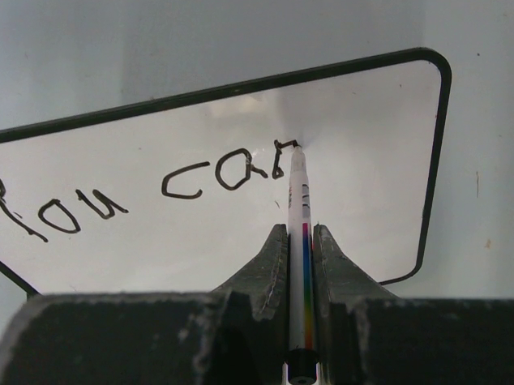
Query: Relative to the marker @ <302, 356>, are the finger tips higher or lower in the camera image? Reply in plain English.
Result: The finger tips are higher in the camera image.
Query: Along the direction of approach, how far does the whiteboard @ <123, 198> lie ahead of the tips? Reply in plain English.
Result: About 4.5cm.
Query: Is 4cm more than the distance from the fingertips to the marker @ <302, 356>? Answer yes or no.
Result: no
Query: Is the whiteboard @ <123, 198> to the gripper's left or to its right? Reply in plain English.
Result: Left, judging by the image.
